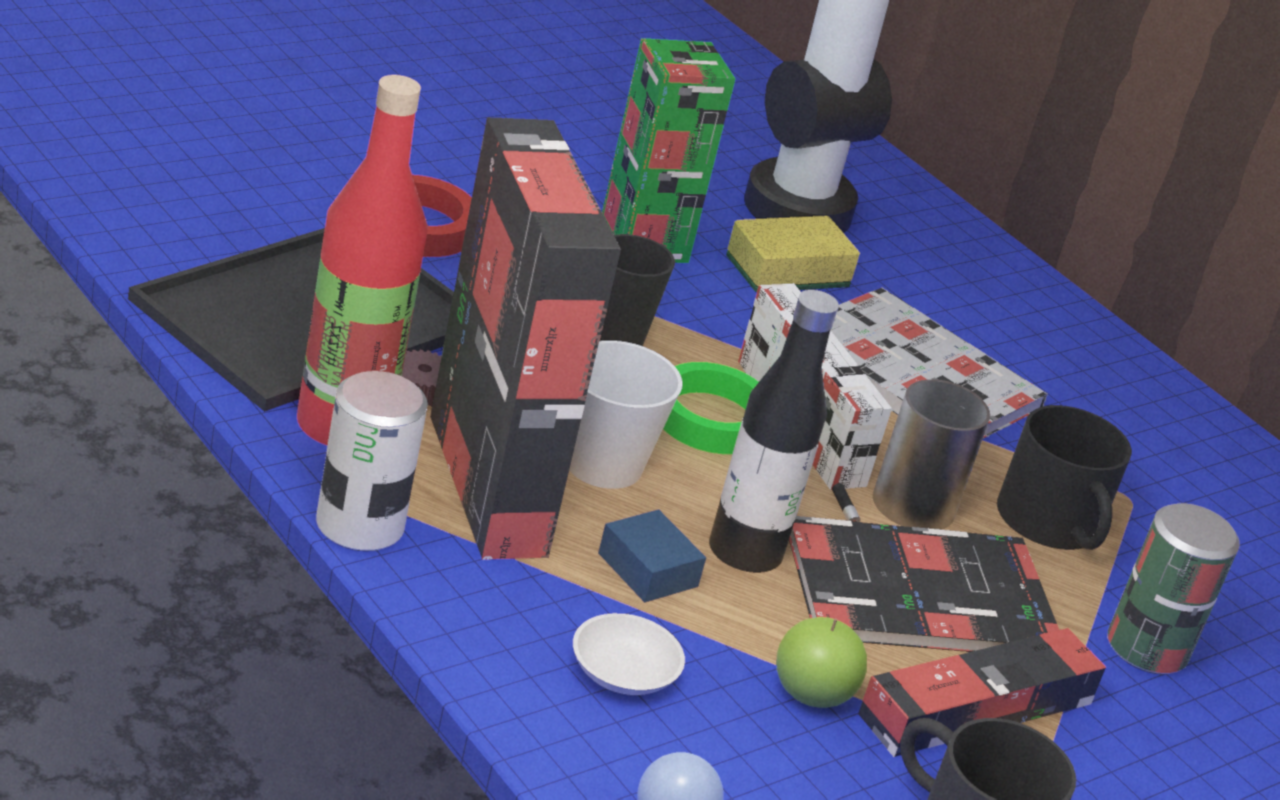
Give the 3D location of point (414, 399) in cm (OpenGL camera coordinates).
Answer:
(-16.2, 0.0, -166.6)

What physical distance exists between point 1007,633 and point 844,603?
0.420 ft

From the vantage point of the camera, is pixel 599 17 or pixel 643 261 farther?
pixel 599 17

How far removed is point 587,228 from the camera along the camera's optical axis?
1607mm

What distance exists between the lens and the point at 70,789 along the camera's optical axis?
252.2 centimetres

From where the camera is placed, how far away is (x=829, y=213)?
2.224m

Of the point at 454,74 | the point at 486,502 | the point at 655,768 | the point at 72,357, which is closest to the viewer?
the point at 655,768

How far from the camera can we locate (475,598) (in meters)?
1.689

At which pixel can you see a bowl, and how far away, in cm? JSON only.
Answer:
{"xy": [628, 653], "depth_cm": 166.7}

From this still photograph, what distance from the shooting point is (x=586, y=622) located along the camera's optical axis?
1660 millimetres

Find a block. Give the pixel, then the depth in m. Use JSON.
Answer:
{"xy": [651, 555], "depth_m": 1.724}

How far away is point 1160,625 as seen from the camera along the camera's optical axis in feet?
5.750

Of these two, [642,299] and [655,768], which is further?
[642,299]

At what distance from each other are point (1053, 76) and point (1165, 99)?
14.0 centimetres

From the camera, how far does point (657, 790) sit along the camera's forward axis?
1497 millimetres

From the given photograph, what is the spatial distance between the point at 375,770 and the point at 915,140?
939mm

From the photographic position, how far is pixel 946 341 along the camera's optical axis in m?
2.100

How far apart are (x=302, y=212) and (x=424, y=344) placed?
9.21 inches

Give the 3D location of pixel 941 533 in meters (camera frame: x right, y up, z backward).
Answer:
(0.242, -0.107, -1.855)
